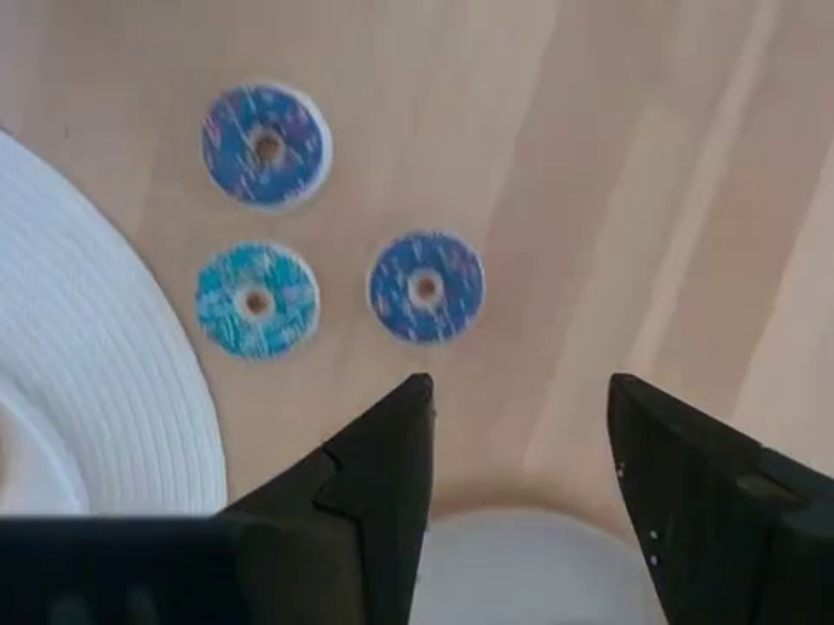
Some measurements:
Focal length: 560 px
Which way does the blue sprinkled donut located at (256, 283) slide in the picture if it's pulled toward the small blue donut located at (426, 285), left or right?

right

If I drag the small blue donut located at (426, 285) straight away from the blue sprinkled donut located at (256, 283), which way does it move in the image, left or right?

right

